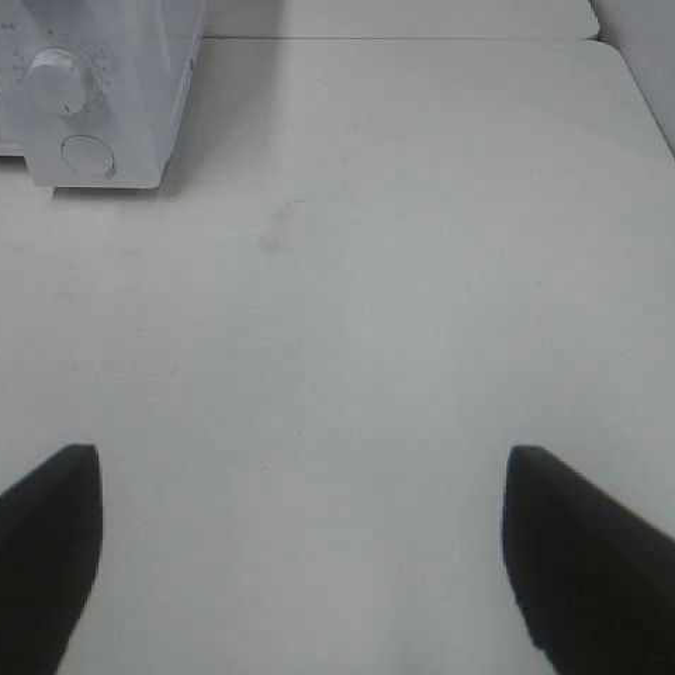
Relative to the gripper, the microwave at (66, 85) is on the left.
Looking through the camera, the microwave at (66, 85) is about 43 centimetres away.
